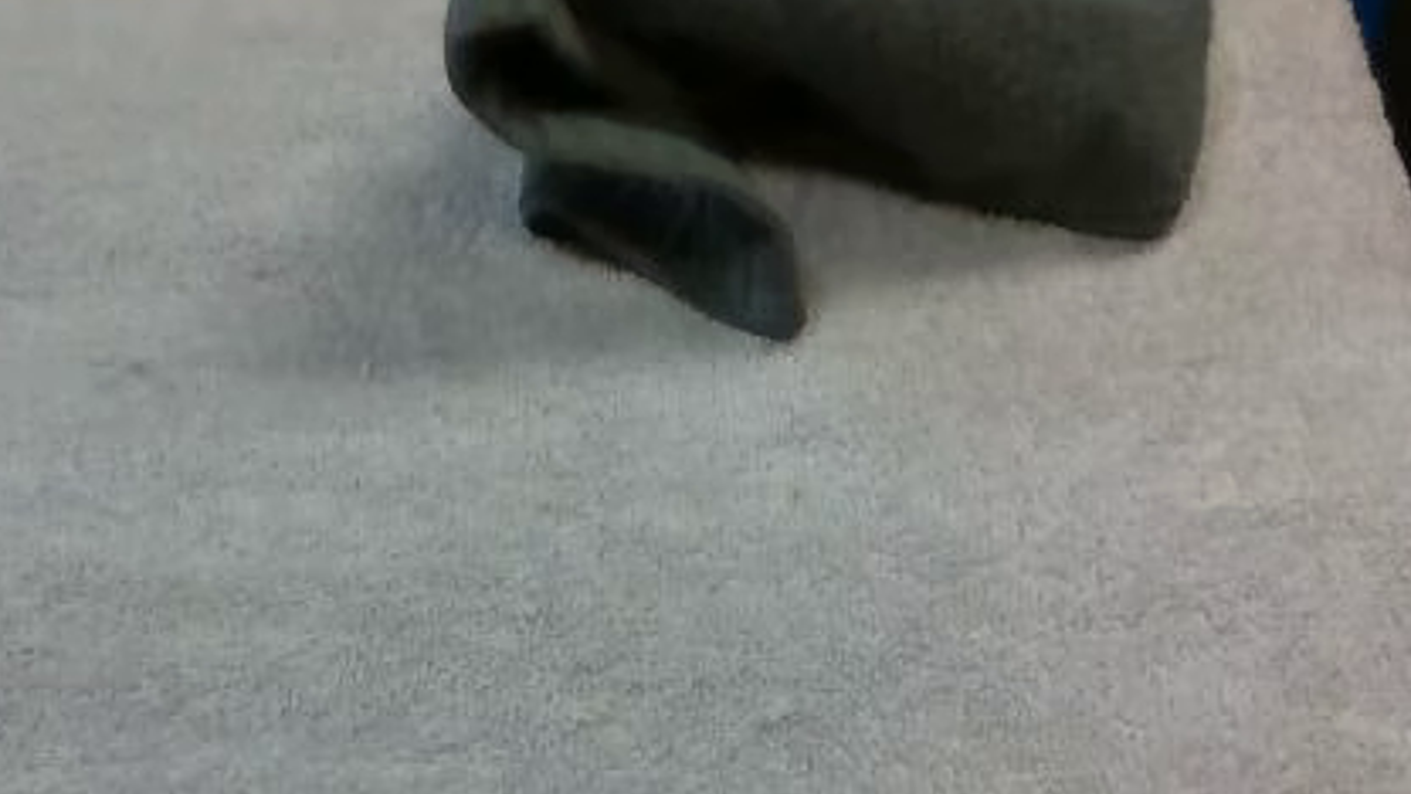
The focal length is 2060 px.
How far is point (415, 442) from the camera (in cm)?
49.2
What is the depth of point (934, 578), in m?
0.45
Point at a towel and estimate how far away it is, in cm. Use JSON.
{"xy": [975, 32], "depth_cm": 49.9}
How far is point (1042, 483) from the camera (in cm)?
46.3
